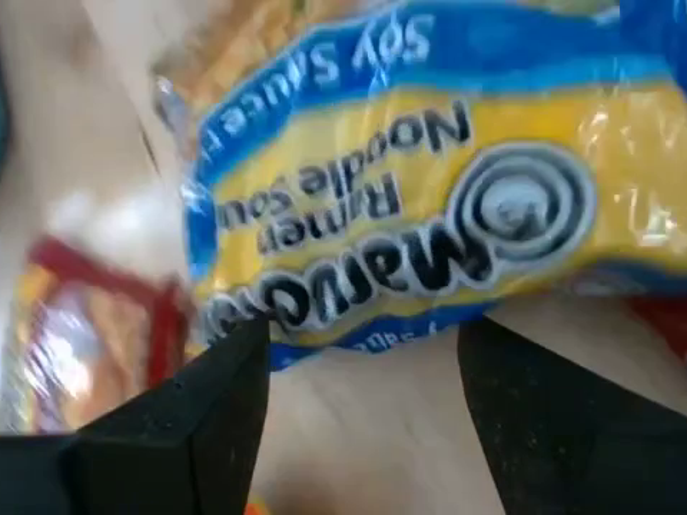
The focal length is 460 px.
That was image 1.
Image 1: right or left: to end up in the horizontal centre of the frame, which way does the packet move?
Left
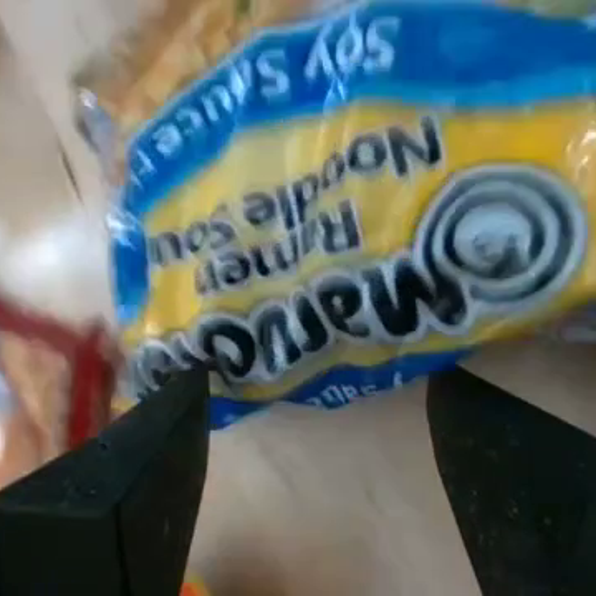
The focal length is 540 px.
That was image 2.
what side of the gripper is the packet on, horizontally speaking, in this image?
Right
